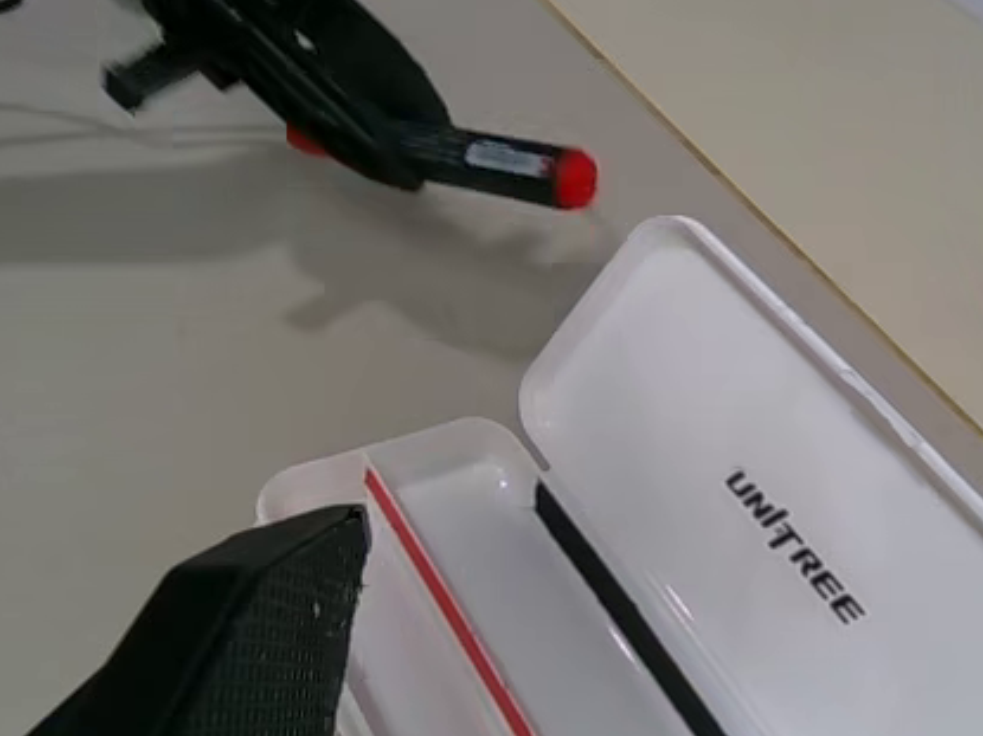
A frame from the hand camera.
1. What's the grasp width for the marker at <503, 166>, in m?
0.020 m
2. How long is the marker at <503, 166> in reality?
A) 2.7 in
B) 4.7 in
A
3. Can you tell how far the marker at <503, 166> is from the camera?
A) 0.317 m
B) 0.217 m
A
